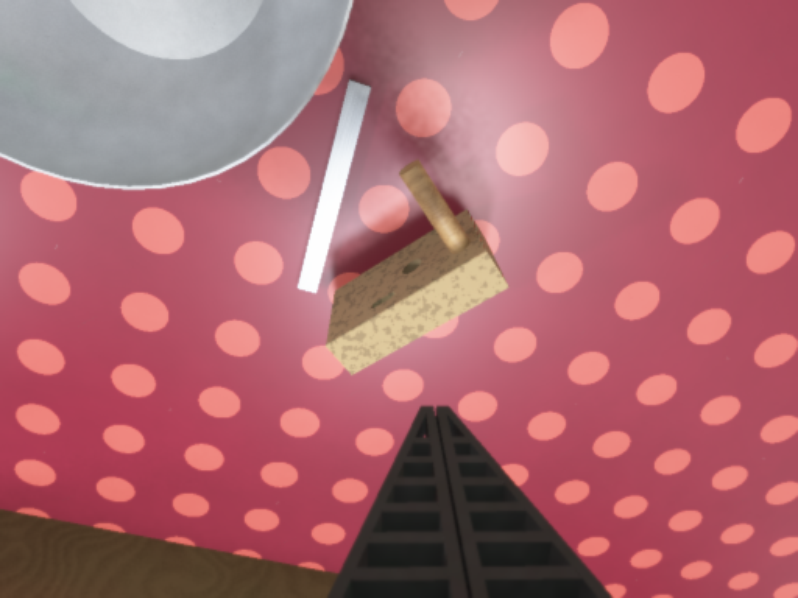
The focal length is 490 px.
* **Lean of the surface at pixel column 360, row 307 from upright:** 0 deg
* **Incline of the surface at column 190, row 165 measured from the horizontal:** 80 deg
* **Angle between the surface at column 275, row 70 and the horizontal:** 50 deg
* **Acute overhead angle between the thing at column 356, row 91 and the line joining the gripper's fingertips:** 73 deg
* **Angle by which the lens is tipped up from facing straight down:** 30 deg
